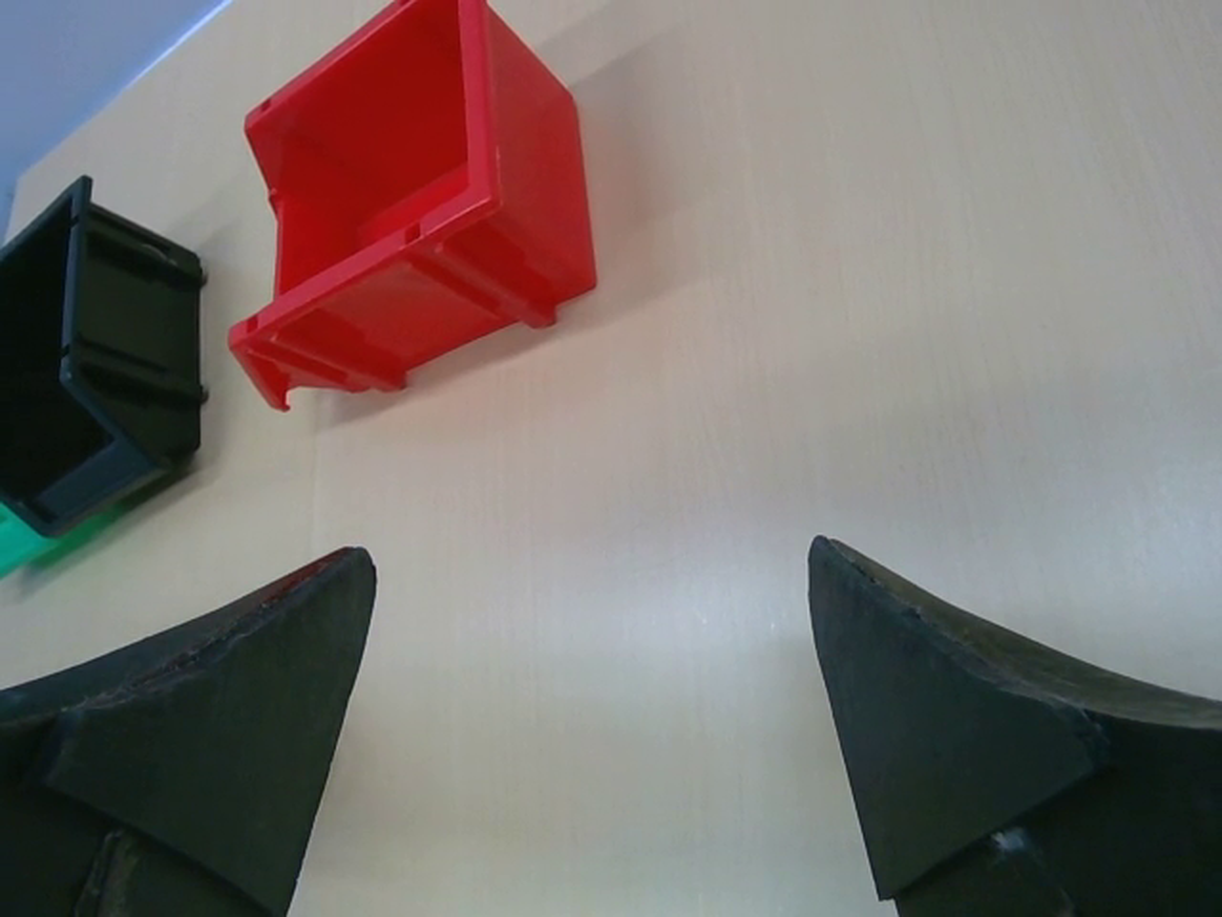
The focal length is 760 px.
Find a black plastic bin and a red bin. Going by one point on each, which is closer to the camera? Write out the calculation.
Black plastic bin: at (100, 295), depth ≈ 41.8 cm
Red bin: at (417, 157), depth ≈ 36.2 cm
Compare the depths: 36.2 < 41.8
Closer to the camera: red bin
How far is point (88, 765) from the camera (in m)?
0.069
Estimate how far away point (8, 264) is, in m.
0.471
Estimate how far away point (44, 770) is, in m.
0.064
